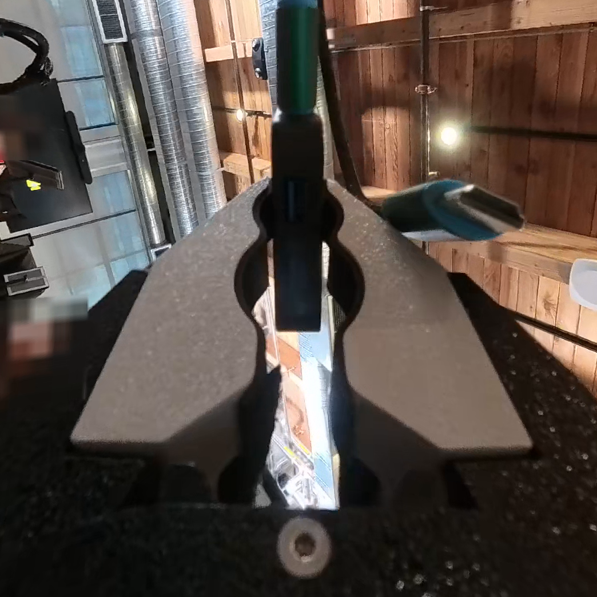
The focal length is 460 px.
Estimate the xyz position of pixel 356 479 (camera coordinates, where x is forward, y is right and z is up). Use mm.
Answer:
(325, 38, -114)

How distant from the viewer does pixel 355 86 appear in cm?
348.1

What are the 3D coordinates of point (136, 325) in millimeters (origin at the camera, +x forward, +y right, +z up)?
(84, -29, -4)

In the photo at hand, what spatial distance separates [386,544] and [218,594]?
0.018 m

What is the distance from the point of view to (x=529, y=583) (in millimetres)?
52

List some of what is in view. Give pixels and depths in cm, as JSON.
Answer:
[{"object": "black switch", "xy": [297, 231], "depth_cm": 11.7}]

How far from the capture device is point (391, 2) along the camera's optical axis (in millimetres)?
2899

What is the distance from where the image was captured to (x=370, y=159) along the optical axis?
372.1 centimetres

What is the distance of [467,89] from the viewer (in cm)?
274.6

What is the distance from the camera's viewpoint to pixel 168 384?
0.245 ft

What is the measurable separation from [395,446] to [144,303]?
0.050 meters

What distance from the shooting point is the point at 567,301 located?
2.842m

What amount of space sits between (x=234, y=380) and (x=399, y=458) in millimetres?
27

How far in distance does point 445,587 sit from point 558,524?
0.061 ft

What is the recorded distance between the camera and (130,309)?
0.086 metres
